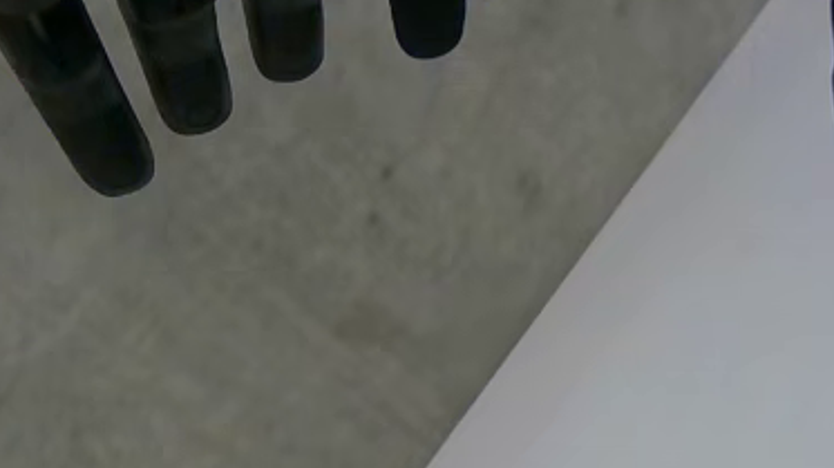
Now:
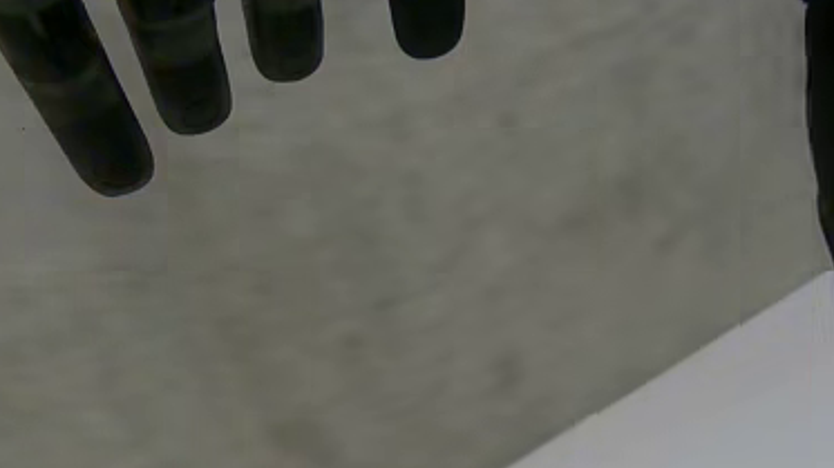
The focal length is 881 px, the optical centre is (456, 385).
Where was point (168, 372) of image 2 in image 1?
[221, 314]
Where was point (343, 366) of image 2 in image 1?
[375, 244]
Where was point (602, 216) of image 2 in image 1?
[555, 5]
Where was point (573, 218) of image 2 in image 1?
[528, 18]
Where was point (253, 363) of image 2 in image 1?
[294, 275]
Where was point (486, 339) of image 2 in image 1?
[495, 167]
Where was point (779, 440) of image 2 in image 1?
[817, 126]
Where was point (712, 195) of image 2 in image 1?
out of view
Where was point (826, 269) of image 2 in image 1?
out of view
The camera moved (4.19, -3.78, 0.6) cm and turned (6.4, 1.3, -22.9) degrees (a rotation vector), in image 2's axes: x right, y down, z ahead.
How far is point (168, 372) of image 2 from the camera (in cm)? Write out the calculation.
In image 1: (221, 314)
Lens distortion: small
With the camera's turn undone = (221, 314) rotated by (-6.4, -1.3, 22.9) degrees = (229, 320)
Disparity in x = 229 - 168 = 61 px
Pixels from centre = 229 - 456 = -227 px
Depth = (focal length × move right - pixels from centre × move ahead) / disparity = (881 × 4.19 - (-227) × 0.6) / 61 = (3691.39 - (-136.2)) / 61 = 3827.59 / 61 = 62.7 cm
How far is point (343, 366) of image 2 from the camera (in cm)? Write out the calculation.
In image 1: (375, 244)
Lens distortion: small
With the camera's turn undone = (375, 244) rotated by (-6.4, -1.3, 22.9) degrees = (398, 317)
Disparity in x = 398 - 343 = 55 px
Pixels from centre = 398 - 456 = -58 px
Depth = (focal length × move right - pixels from centre × move ahead) / disparity = (881 × 4.19 - (-58) × 0.6) / 55 = (3691.39 - (-34.8)) / 55 = 3726.19 / 55 = 67.7 cm
